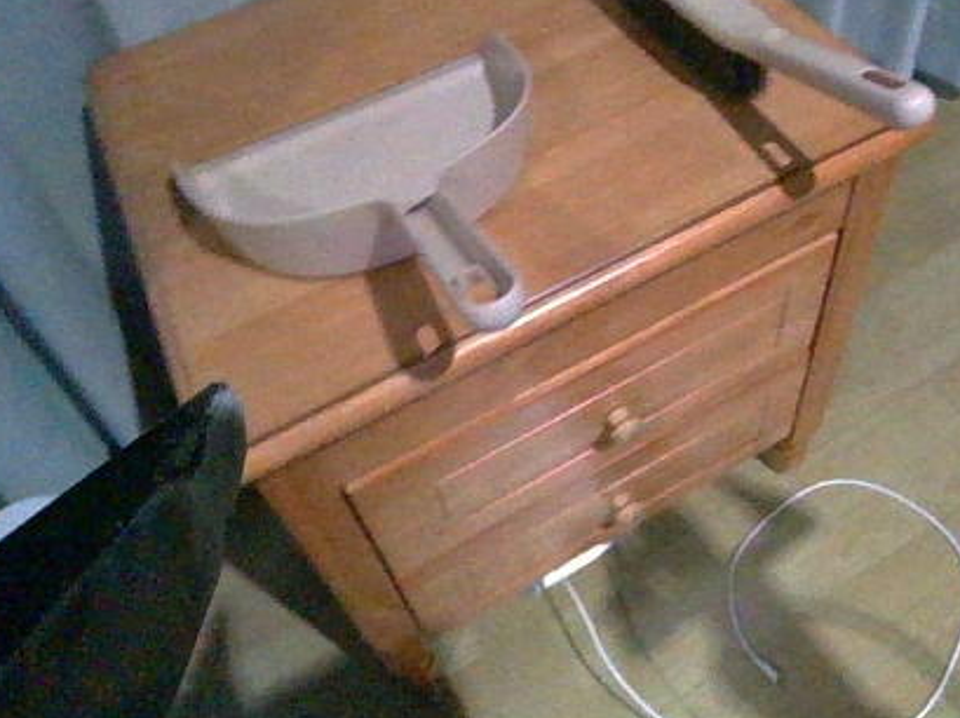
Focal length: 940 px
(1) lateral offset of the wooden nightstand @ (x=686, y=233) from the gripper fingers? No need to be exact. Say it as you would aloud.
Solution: right by three inches
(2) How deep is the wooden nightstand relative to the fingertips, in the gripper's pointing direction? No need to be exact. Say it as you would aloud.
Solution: fifteen inches
